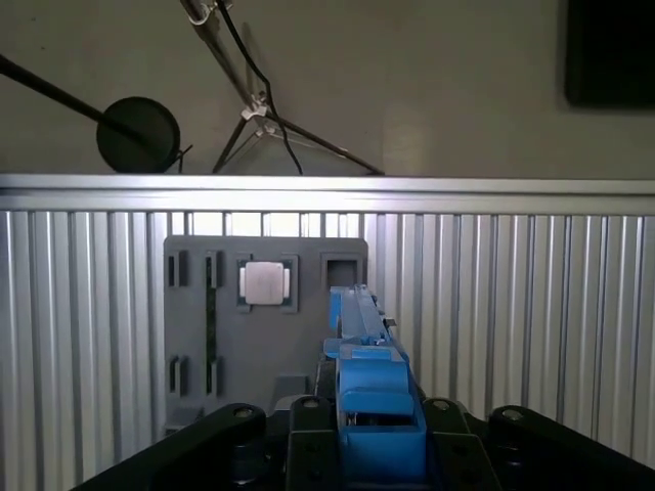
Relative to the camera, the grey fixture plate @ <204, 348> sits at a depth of 0.396 m.
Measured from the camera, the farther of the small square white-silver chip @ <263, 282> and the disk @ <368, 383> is the small square white-silver chip.
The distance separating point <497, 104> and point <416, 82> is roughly 0.266 m.
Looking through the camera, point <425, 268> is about 0.430 m away.
